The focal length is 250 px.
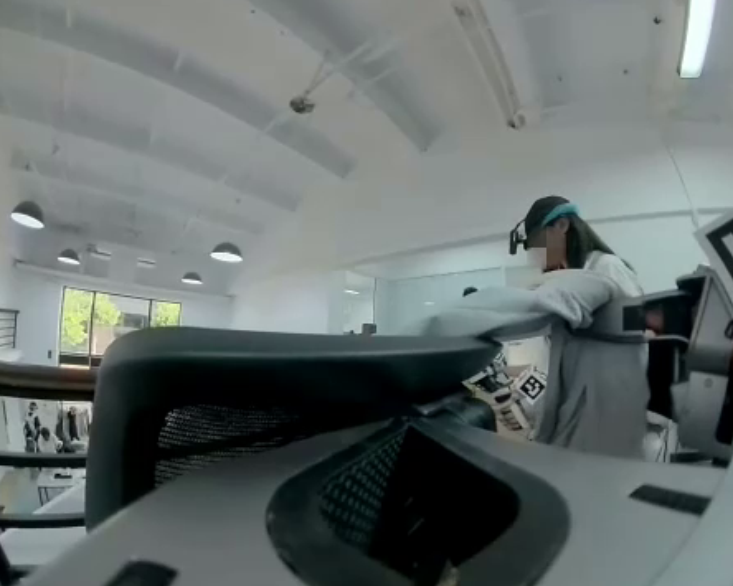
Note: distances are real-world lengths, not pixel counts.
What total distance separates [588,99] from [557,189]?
122.8 cm

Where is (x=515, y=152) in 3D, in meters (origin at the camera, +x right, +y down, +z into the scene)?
(1.662, -1.631, 2.314)

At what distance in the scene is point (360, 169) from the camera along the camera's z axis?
4054 millimetres

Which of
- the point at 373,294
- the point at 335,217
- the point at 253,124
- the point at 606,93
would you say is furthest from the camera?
the point at 373,294

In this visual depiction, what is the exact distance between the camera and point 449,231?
2.894 m

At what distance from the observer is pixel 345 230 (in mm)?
4255

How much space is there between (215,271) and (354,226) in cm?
534.6

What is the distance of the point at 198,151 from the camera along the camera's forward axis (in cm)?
342.7

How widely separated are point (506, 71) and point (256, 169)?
398.2 centimetres

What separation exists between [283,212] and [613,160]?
5.714 metres

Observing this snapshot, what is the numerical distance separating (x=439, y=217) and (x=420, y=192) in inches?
20.59

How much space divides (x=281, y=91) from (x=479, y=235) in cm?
292.9

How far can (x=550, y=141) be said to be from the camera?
79.96 inches

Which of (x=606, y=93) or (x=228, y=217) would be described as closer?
(x=606, y=93)

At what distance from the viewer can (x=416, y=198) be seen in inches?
128.84

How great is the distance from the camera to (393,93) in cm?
243.3

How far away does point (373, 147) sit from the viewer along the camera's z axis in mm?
3513

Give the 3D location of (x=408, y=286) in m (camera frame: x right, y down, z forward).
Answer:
(0.946, -0.150, 5.597)

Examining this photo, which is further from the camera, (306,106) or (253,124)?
(253,124)

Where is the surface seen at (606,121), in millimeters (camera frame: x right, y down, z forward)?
(2455, -1855, 1584)

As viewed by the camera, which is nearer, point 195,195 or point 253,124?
point 253,124

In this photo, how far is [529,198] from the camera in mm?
2207

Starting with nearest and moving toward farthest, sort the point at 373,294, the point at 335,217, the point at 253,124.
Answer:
the point at 253,124
the point at 335,217
the point at 373,294
